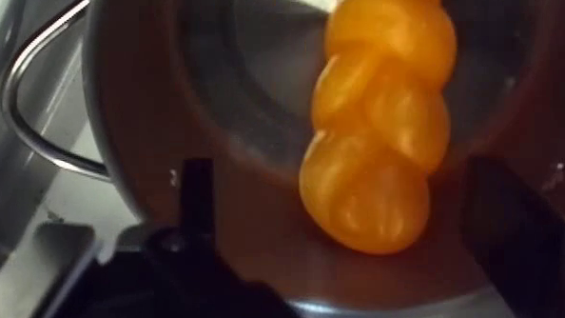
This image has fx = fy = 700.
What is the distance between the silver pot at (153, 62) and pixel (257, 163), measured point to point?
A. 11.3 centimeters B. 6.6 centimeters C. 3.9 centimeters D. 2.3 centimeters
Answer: C. 3.9 centimeters
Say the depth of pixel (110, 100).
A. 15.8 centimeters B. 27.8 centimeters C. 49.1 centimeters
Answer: A. 15.8 centimeters
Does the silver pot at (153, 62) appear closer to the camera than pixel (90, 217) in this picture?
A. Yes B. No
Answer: A. Yes
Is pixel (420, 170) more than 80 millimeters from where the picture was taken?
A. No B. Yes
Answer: B. Yes
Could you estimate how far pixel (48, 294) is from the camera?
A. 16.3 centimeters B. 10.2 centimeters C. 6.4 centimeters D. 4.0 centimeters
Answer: B. 10.2 centimeters
